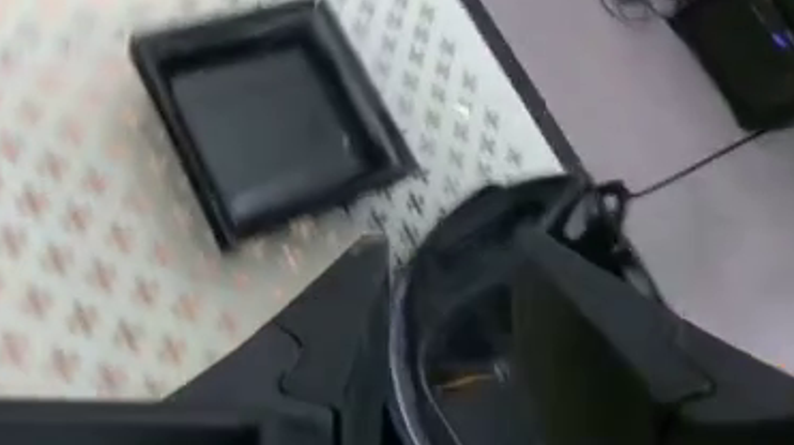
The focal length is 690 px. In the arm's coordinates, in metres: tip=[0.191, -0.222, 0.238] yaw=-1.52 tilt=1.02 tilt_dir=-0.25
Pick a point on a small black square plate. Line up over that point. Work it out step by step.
Small black square plate: pixel (285, 137)
Spot straight below the gripper: (270, 386)
Error right in the image ~ -0.006 m (as if seen from straight overhead; perspective puts the point's pixel right of the landing spot)
Error up in the image ~ 0.064 m
Image right, in the arm's axes = (cos(yaw), sin(yaw)) = (cos(-1.52), sin(-1.52)) = (0.051, -0.999)
Image up, in the arm's axes = (-sin(yaw), cos(yaw)) = (0.999, 0.051)
Move = error right * image right + error up * image up = -0.006 * (0.051, -0.999) + 0.064 * (0.999, 0.051) = (0.064, 0.009) m
New position = tip + move = (0.191, -0.222) + (0.064, 0.009) = (0.255, -0.213) m
Length of the move = sqrt(0.064**2 + 0.009**2) = 0.065 m
Lined up before moving (within 0.02 m)? 0.065 >= 0.02, so no
